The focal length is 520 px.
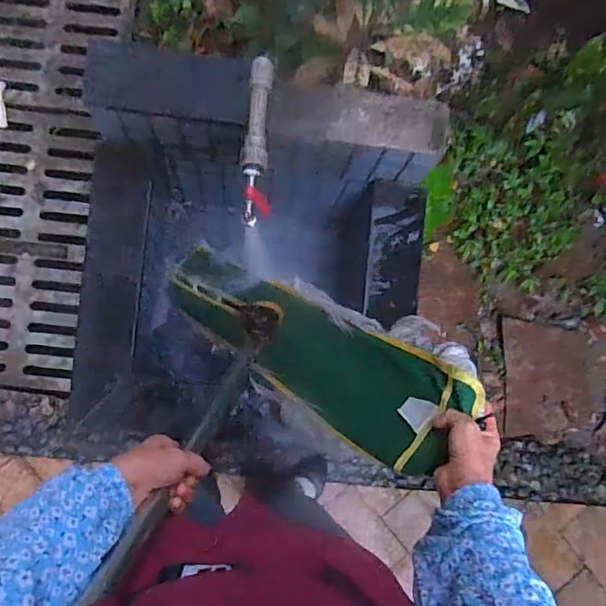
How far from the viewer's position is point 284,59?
1085 millimetres

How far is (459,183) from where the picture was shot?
1411mm

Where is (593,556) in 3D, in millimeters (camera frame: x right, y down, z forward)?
(768, 675, 1319)

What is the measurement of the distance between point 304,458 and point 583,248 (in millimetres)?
907

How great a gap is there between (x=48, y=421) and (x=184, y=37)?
97.6 centimetres

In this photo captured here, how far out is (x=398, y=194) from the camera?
1005 mm

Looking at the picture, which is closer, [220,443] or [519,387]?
[220,443]

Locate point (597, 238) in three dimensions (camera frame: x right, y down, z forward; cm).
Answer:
(76.2, -15.4, 141.6)

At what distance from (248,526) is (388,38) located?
914mm

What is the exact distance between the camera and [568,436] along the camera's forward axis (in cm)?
138.1

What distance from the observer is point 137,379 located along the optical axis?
3.936 feet

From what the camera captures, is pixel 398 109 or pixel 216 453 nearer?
pixel 398 109

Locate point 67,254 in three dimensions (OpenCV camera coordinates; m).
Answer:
(-0.562, -0.107, 1.252)

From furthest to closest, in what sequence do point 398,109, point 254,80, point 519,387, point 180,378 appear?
point 519,387, point 180,378, point 398,109, point 254,80

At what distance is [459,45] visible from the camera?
145.1 centimetres

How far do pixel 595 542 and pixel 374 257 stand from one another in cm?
101.1

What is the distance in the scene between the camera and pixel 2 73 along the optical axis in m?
1.35

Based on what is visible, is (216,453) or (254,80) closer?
(254,80)

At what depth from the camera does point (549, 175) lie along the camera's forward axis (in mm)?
1400

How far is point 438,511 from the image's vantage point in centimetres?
47.8

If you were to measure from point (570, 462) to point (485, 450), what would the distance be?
3.369 feet

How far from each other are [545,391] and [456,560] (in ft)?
3.56

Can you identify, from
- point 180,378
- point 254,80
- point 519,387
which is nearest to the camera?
point 254,80
